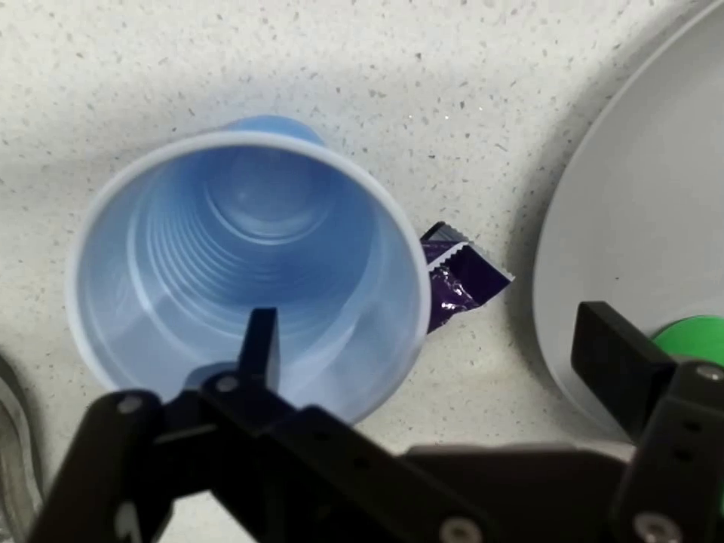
Question: Report the depth value at point (509,85).
Answer: It's about 236 mm away.

Question: Report the depth value at point (478,467).
Answer: It's about 92 mm away.

Question: Report the depth value at point (437,105).
Answer: It's about 237 mm away.

